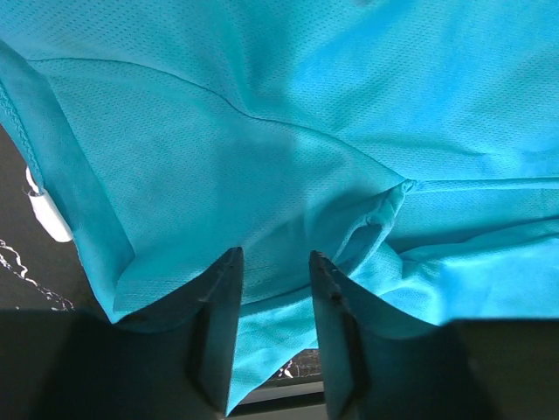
- right of the claw: the cloth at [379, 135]? Return a boolean.
- True
- What distance separates the cloth from the camera in cm? Say it as you would aloud.
- Sixteen centimetres.
